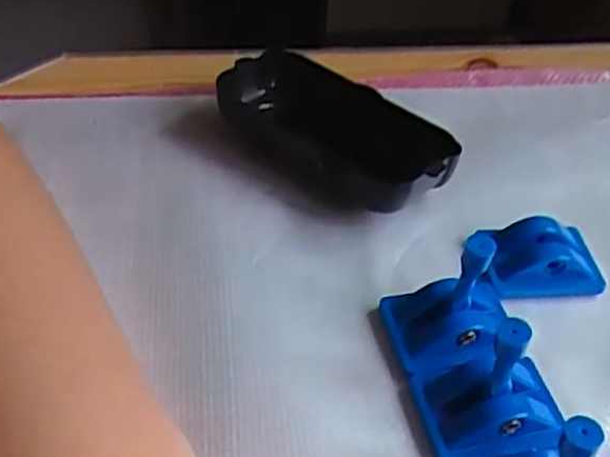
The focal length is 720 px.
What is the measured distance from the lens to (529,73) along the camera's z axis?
41.0cm

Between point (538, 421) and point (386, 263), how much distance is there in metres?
0.091

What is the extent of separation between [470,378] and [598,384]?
5.4cm

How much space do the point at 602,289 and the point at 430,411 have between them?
3.84 inches

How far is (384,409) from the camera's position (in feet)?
0.781

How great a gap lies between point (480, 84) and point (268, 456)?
258mm

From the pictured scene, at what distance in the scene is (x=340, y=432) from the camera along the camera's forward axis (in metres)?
0.229

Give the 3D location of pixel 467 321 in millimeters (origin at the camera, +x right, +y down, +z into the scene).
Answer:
(56, 32, 248)

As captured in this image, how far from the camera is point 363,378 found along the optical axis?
24.7 centimetres

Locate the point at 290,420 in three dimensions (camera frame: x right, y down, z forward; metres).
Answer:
(-0.005, 0.061, 0.230)

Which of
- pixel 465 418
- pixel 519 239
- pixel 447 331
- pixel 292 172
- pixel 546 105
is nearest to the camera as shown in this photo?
pixel 465 418

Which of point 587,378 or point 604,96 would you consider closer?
point 587,378

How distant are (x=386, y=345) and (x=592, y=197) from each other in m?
0.135

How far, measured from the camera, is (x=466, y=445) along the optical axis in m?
0.222

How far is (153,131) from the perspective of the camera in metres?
0.351

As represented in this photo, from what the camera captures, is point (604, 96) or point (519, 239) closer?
point (519, 239)

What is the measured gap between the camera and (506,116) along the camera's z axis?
368 millimetres

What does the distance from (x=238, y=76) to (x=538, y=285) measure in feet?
0.553

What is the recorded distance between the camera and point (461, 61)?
0.422 metres

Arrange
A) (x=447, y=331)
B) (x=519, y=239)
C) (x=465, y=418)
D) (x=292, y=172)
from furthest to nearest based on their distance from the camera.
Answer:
(x=292, y=172), (x=519, y=239), (x=447, y=331), (x=465, y=418)

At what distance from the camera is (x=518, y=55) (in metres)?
0.432

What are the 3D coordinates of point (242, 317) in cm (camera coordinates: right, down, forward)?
(-2.3, 3.2, 26.2)

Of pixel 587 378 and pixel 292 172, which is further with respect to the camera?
pixel 292 172
